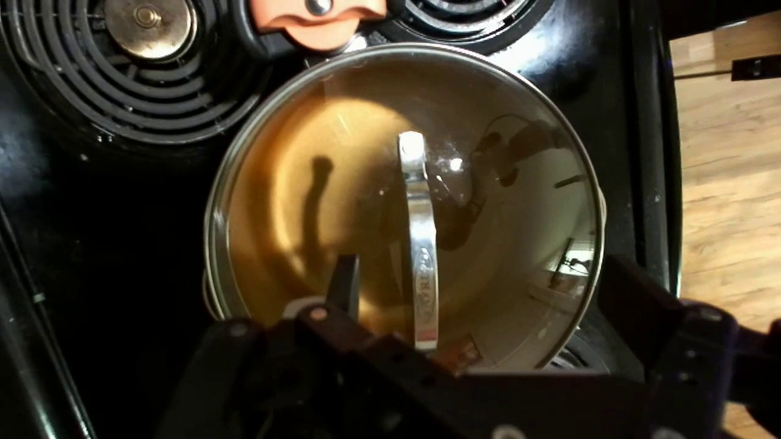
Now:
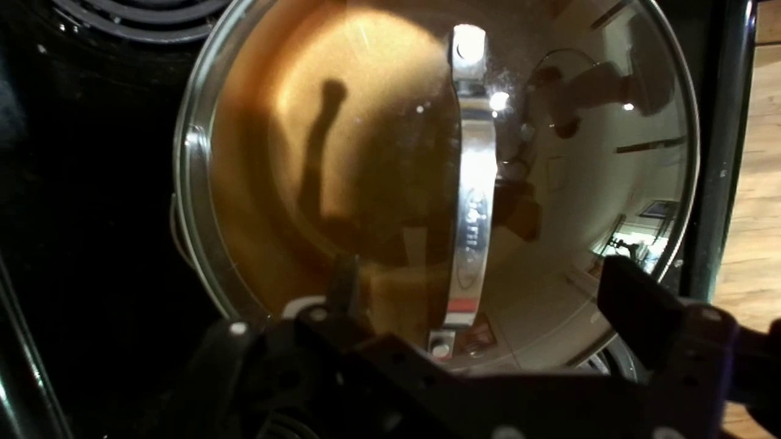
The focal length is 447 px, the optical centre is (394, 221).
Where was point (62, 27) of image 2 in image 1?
[99, 138]
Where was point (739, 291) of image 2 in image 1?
[738, 292]
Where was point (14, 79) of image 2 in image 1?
[62, 183]
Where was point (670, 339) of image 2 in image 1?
on the gripper
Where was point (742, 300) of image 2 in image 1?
[743, 301]
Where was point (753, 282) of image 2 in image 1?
[750, 282]
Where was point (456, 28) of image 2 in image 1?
[401, 134]
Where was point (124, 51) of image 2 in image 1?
[150, 152]
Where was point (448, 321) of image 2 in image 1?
[417, 347]
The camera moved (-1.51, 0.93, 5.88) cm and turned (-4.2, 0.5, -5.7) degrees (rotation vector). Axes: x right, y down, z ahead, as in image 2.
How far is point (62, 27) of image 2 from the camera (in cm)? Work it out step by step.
In image 1: (99, 138)
Lens distortion: small
Corrected for the turn = (99, 138) rotated by (4.2, -0.5, 5.7) degrees = (99, 73)
Disparity in y = 73 - 27 = 46 px
Pixels from centre = 73 - 221 = -148 px
Depth = (focal length × move down - pixels from centre × move ahead) / disparity = (447 × 0.93 - (-148) × 5.88) / 46 = (415.71 - (-870.24)) / 46 = 1285.95 / 46 = 28.0 cm
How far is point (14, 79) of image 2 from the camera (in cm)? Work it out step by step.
In image 1: (62, 183)
Lens distortion: small
Corrected for the turn = (62, 183) rotated by (4.2, -0.5, 5.7) degrees = (59, 116)
Disparity in x = 59 - 14 = 45 px
Pixels from centre = 59 - 394 = -335 px
Depth = (focal length × move right - pixels from centre × move ahead) / disparity = (447 × (-1.51) - (-335) × 5.88) / 45 = (-674.97 - (-1969.8)) / 45 = 1294.83 / 45 = 28.8 cm
